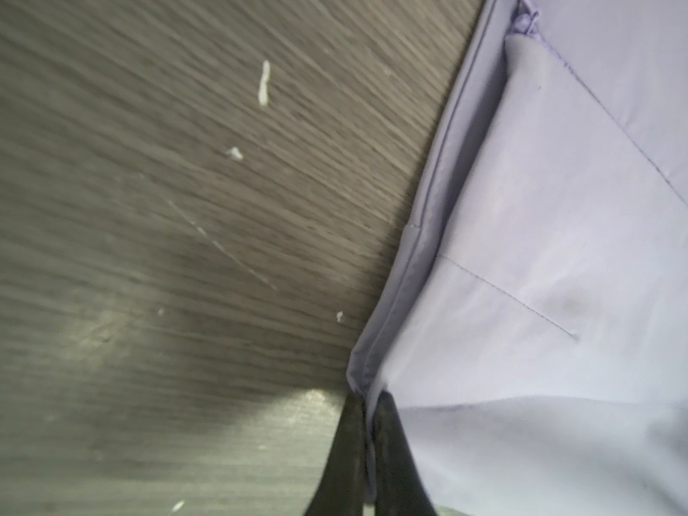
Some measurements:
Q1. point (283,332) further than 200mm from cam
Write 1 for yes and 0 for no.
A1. 0

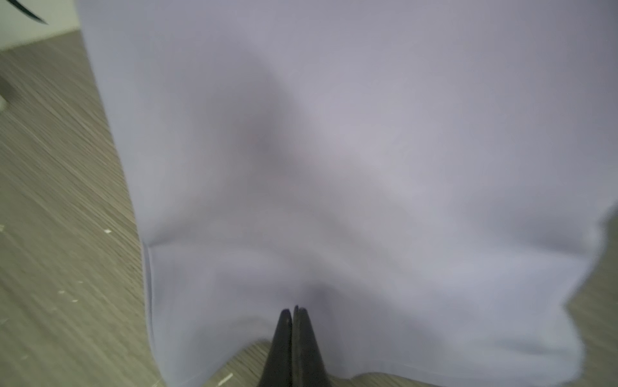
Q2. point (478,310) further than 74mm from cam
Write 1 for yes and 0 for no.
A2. 1

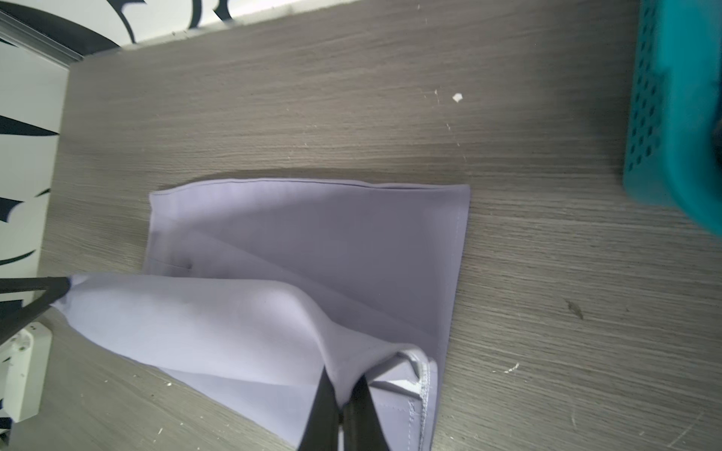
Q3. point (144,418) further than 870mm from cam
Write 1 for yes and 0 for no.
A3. 0

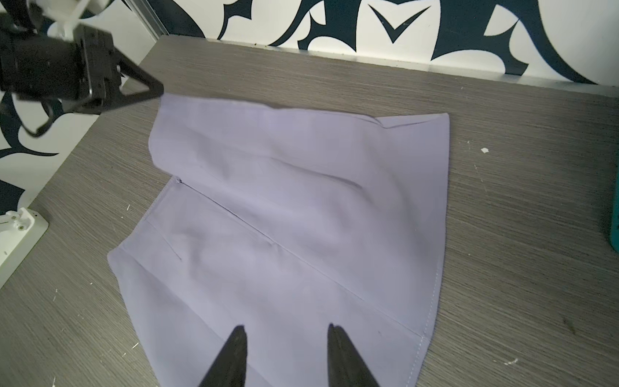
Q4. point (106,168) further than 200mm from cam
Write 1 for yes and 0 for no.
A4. 1

